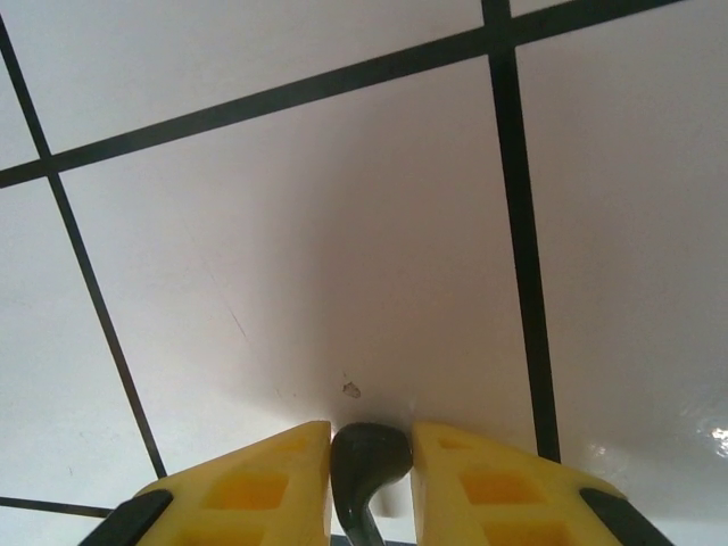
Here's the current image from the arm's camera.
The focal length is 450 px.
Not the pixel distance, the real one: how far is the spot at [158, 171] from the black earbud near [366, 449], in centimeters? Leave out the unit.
7.1

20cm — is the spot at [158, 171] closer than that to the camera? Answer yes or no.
yes

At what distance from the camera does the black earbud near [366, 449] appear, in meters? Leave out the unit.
0.089

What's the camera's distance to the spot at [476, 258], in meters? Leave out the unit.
0.077

